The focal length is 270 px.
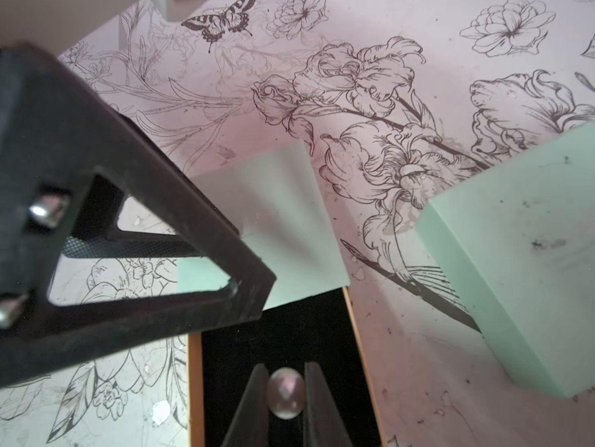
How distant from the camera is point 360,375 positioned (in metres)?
0.134

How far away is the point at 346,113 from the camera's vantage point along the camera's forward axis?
218 mm

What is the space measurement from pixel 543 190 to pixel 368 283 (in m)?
0.096

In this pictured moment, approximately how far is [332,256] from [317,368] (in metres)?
0.060

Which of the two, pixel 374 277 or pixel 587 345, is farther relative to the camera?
pixel 374 277

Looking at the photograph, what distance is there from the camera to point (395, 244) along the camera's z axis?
17.5 centimetres

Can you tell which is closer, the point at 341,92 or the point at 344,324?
the point at 344,324

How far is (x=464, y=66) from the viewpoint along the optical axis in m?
0.217

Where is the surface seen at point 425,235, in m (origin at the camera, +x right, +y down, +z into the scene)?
(0.076, 0.006, 0.165)

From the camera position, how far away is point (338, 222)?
0.187 m

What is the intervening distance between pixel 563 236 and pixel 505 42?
167 mm

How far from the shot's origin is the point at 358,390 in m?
0.132

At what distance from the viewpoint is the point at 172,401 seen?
163mm

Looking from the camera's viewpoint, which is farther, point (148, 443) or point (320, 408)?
point (148, 443)

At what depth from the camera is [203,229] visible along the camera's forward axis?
0.072 metres

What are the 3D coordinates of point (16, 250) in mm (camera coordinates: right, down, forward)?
(-53, 5, 49)

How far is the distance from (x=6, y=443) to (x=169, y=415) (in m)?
0.117

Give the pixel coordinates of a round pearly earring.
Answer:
(284,395)
